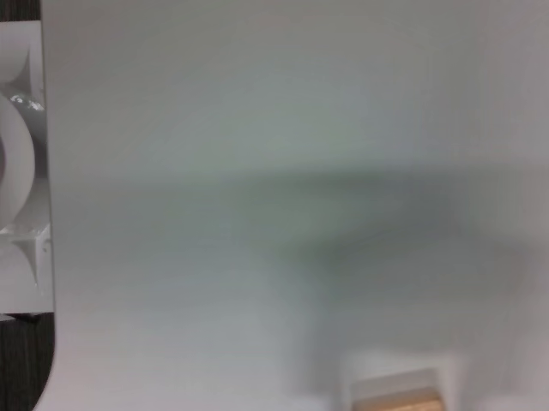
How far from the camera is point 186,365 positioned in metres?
0.197

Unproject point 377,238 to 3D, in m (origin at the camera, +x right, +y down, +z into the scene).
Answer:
(0.037, 0.012, 0.195)

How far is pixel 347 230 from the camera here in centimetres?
19.5

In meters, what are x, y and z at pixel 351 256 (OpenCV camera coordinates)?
(0.027, 0.019, 0.195)

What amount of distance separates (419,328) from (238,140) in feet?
0.321

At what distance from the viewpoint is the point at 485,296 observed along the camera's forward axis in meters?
0.193

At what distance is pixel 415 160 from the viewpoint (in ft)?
0.638

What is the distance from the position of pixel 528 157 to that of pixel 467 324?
6.6 cm

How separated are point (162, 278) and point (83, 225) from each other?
0.118ft

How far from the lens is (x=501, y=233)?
19.4 cm

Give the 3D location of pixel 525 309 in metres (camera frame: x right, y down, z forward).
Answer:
(0.090, 0.038, 0.193)

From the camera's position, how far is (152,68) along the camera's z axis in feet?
0.645

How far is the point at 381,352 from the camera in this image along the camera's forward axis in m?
0.195

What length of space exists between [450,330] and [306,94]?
10.3 cm

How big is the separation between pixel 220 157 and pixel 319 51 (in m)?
0.054

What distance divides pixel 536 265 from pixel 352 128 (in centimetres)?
8.4

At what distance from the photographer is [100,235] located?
19.7 centimetres

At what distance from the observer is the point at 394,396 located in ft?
0.639
